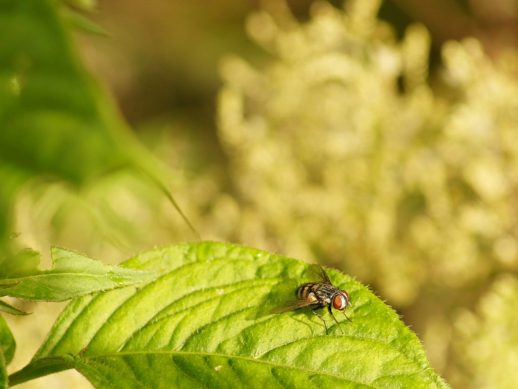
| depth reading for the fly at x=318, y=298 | 11.7 centimeters |
